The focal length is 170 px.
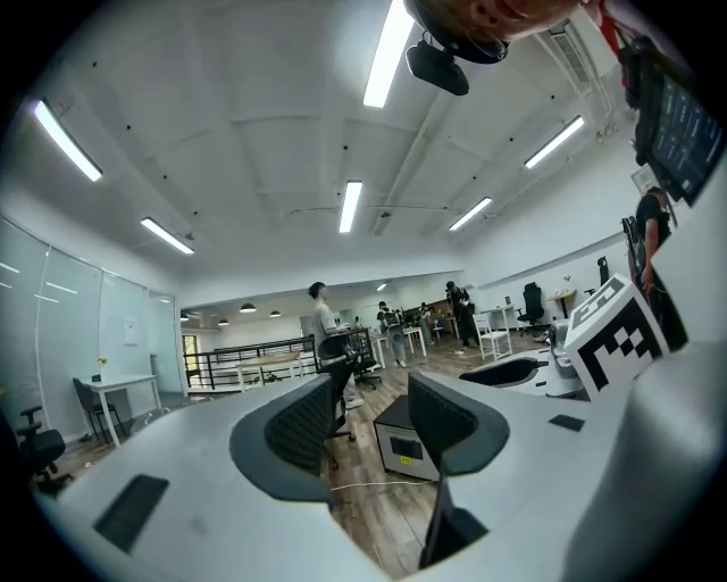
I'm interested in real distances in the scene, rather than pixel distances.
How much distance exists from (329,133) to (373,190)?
1.395 m

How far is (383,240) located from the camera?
4499mm

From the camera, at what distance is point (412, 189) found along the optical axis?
9.907 ft

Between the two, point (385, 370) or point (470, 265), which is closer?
point (385, 370)

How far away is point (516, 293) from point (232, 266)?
23.132ft

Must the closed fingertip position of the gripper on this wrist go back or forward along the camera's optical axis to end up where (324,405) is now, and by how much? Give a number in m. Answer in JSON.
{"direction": "back", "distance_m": 0.029}

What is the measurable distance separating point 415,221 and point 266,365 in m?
4.549

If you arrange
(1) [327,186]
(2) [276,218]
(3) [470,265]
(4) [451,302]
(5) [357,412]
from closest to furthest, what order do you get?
1. (5) [357,412]
2. (1) [327,186]
3. (2) [276,218]
4. (4) [451,302]
5. (3) [470,265]

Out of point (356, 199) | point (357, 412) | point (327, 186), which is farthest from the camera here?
point (327, 186)

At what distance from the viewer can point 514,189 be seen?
284.4cm

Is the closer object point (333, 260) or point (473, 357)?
point (473, 357)

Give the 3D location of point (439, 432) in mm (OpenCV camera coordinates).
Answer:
(34, 66, 63)

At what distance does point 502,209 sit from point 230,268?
22.721 feet

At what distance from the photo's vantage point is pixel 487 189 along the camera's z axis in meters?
2.964

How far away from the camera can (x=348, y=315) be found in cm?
495.8

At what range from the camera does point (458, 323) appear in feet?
12.699

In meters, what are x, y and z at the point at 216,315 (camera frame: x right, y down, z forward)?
(-4.279, 0.687, 3.964)

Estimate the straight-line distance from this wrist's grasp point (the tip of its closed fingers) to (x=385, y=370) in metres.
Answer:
3.858

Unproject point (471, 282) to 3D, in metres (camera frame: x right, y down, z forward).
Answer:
(3.339, -0.284, 4.910)

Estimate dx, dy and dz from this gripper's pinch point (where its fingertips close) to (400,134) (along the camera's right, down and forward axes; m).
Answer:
(0.487, -2.324, 1.831)

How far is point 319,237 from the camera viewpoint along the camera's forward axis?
408.1cm

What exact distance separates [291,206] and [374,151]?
6.297ft

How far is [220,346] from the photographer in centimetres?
387.1

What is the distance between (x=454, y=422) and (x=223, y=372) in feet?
15.927

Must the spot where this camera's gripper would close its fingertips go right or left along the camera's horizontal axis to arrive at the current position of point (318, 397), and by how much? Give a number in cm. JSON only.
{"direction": "left", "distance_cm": 3.2}

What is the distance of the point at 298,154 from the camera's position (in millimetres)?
2077

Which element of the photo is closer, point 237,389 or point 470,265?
point 237,389
